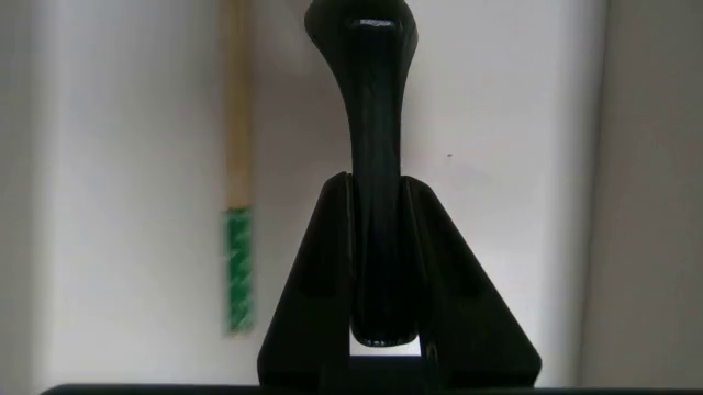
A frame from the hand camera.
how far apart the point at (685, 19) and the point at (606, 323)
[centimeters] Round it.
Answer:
In the real scene, the point at (685, 19) and the point at (606, 323) are separated by 16 cm, point to point.
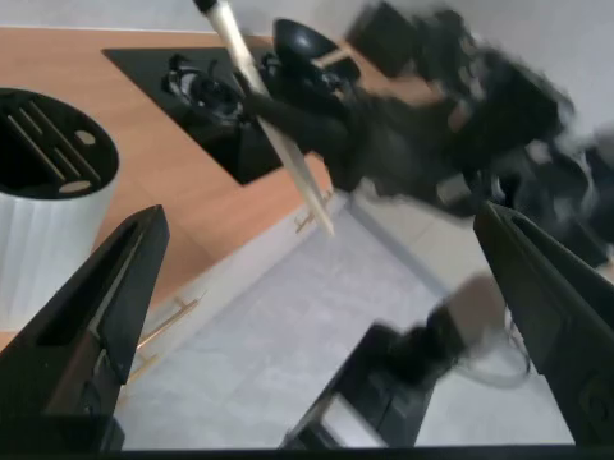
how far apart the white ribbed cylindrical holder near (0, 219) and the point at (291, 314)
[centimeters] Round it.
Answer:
In the real scene, the white ribbed cylindrical holder near (0, 219) and the point at (291, 314) are separated by 152 cm, point to point.
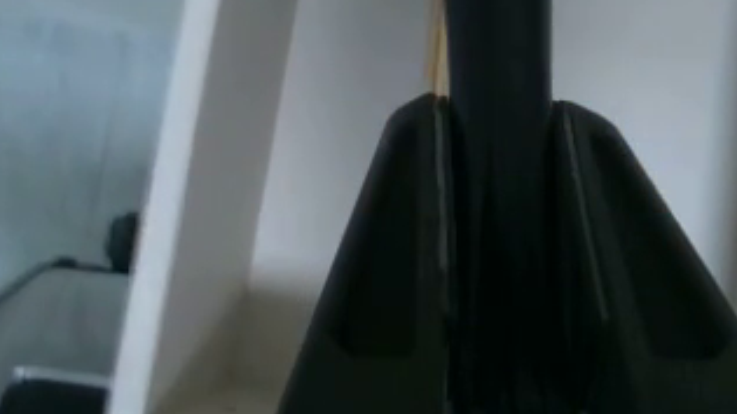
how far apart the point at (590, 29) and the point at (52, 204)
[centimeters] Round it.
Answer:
In the real scene, the point at (590, 29) and the point at (52, 204) are separated by 78 cm, point to point.
